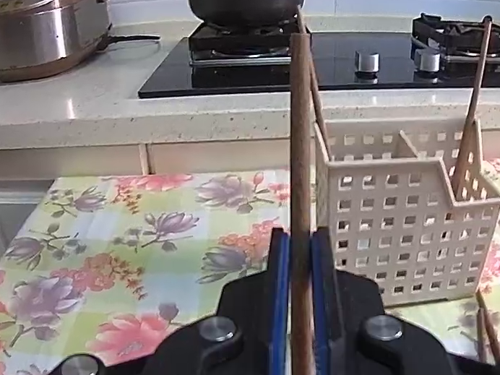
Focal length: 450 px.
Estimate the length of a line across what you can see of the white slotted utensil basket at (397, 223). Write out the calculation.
True size ≈ 15.8 cm
Edges: (408, 122), (410, 303)
Apparent size = √((410 − 408)² + (303 − 122)²) = 181 px
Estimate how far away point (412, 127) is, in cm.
38.4
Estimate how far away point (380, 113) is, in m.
0.578
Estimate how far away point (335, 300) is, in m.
0.092
